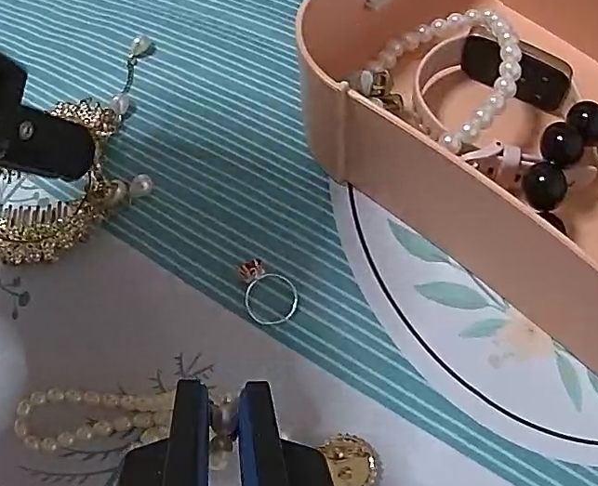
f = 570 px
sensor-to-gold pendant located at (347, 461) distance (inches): 6.1
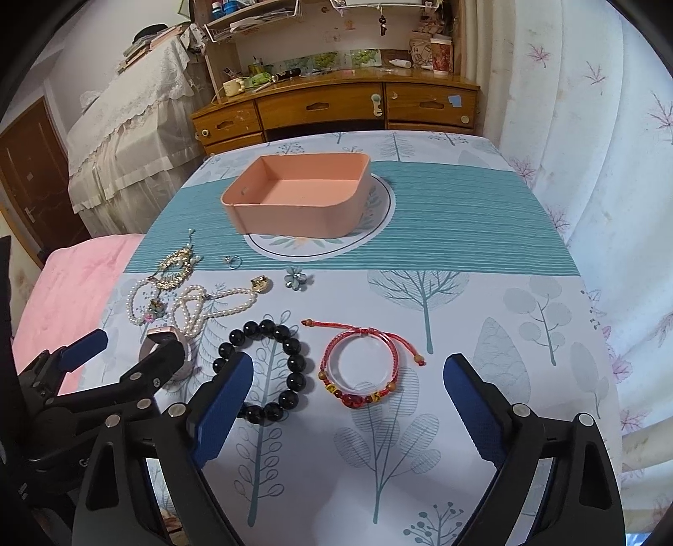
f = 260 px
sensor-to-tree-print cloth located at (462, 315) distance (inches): 8.3
